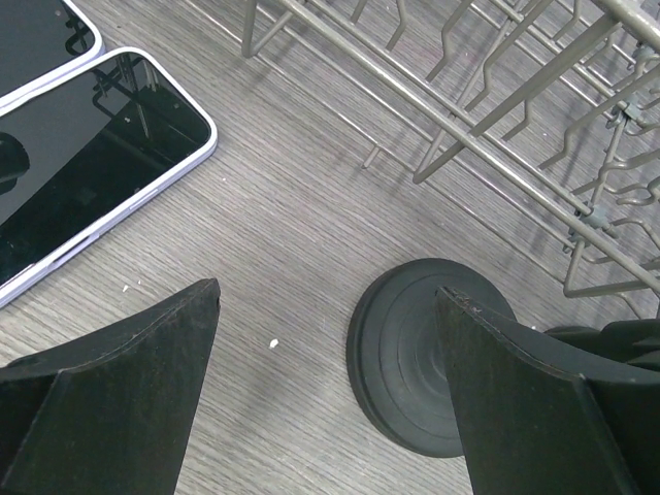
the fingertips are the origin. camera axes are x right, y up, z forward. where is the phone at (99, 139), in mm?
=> (-115, 73, 54)
